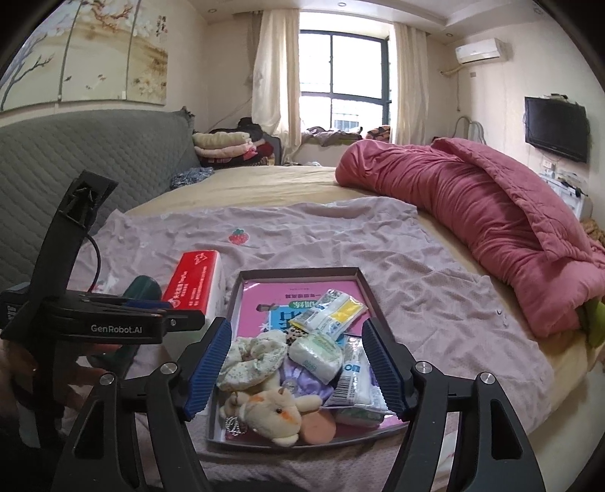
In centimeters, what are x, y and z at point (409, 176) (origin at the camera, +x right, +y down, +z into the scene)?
(46.4, -34.4, 85.8)

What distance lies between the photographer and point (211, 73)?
211.1cm

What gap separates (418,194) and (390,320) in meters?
0.670

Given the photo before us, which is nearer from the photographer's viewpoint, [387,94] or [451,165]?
[451,165]

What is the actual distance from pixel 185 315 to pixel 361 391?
0.174 metres

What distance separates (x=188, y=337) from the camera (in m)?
0.263

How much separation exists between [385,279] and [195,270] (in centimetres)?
34.0

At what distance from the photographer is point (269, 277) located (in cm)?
43.3

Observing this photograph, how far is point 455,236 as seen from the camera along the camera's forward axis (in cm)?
67.0

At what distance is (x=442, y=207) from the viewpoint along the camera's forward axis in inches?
26.89

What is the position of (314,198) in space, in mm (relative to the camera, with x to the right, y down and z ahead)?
(66, -260, 979)

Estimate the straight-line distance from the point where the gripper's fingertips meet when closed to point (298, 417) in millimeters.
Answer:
118

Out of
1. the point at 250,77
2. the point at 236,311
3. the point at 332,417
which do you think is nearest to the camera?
the point at 332,417

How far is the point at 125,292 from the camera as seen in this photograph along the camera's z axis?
1.051ft

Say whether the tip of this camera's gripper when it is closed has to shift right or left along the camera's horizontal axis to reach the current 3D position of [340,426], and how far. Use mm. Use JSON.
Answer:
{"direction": "right", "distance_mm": 44}

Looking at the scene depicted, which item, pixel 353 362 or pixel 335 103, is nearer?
pixel 353 362

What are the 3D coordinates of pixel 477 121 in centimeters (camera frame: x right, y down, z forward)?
(229.0, -176.4, 193.6)

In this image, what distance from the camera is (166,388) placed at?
0.064 meters

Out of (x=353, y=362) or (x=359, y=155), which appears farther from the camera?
(x=359, y=155)

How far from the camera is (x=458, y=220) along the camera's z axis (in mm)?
591

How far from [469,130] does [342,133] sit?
1.852 m

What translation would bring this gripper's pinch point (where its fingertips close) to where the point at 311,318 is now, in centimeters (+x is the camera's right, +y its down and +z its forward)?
(1.7, 5.0, 20.7)

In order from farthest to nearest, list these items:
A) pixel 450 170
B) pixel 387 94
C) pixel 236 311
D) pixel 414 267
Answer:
1. pixel 387 94
2. pixel 450 170
3. pixel 414 267
4. pixel 236 311

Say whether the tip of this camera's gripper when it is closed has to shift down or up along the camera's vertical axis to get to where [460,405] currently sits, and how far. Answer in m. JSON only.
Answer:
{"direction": "down", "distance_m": 0.020}

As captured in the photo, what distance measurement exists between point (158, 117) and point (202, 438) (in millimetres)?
1823

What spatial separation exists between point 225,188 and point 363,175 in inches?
27.87

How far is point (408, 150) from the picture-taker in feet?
3.282
